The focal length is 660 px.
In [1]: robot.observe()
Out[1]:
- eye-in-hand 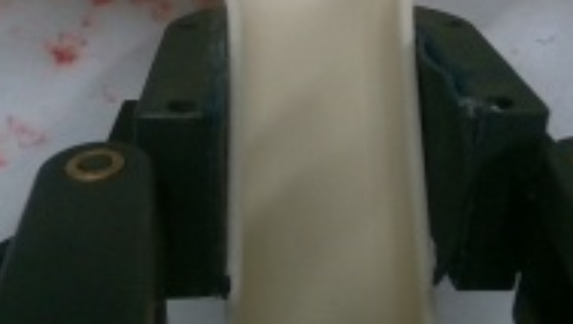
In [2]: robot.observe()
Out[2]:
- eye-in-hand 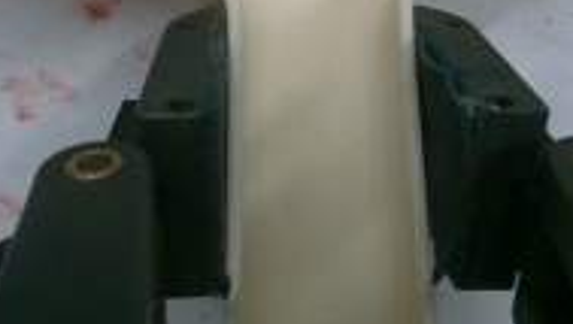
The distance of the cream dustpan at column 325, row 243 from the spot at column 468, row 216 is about 24 millimeters.
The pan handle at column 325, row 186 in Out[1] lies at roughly 95 millimeters from the camera.
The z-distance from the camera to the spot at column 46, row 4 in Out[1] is 112 millimeters.
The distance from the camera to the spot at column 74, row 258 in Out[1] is 58 millimeters.
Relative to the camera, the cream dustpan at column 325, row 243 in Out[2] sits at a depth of 94 millimeters.
